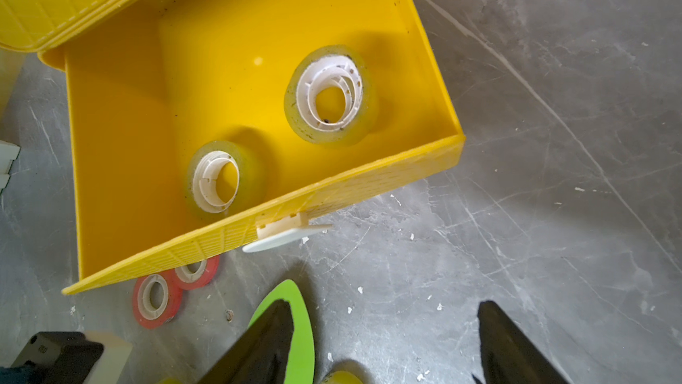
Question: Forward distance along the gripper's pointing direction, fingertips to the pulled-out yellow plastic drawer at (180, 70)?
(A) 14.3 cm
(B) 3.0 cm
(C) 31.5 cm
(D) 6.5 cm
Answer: A

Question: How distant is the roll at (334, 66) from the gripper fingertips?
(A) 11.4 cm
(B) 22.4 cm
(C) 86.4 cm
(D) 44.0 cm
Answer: A

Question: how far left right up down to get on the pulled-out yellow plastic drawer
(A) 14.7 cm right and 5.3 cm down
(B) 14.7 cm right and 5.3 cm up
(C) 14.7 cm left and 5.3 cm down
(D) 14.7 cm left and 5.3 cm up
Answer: D

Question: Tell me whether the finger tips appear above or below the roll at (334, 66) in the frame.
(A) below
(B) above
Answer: A

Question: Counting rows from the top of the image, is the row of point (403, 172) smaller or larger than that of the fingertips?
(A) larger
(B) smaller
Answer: B

